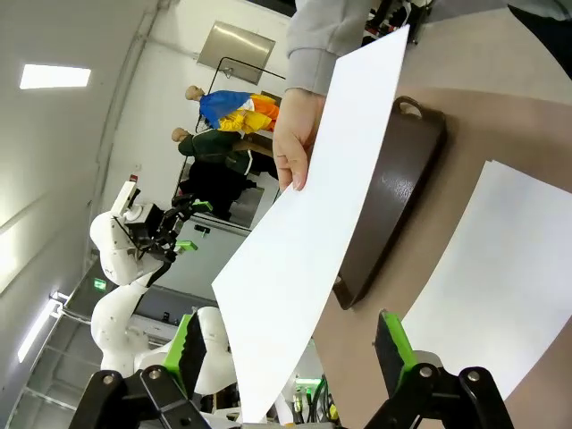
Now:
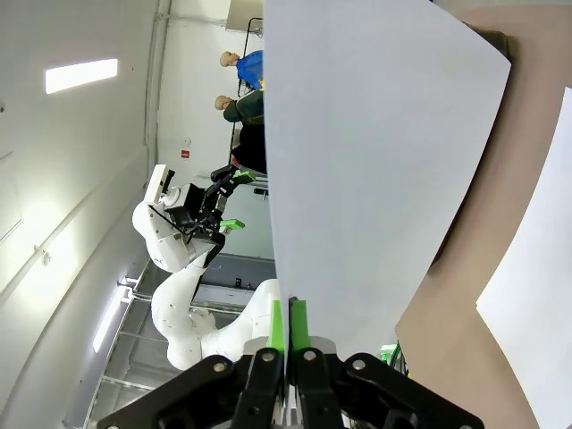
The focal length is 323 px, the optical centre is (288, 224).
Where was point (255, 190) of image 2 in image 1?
[195, 227]
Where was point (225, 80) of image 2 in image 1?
[186, 114]
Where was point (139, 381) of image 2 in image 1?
[61, 398]
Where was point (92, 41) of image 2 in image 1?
[71, 47]
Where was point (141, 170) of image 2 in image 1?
[89, 186]
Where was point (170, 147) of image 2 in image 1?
[120, 169]
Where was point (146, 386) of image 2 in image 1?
[67, 404]
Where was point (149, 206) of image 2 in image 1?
[114, 217]
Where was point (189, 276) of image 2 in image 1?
[131, 293]
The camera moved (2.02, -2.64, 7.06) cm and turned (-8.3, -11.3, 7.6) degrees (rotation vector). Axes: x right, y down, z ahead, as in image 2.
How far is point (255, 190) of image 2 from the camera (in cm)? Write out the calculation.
Same point in image 1: (195, 227)
Lens distortion: small
With the camera's turn undone = (195, 227) rotated by (8.3, 11.3, -7.6) degrees = (259, 188)
Disparity in x = 259 - 255 = 4 px, too small to triangulate
Depth by eye ≈ 452.0 cm
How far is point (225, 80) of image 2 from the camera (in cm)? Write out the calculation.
Same point in image 1: (186, 114)
Lens distortion: too large to triangulate
Depth by eye ≈ 386.0 cm
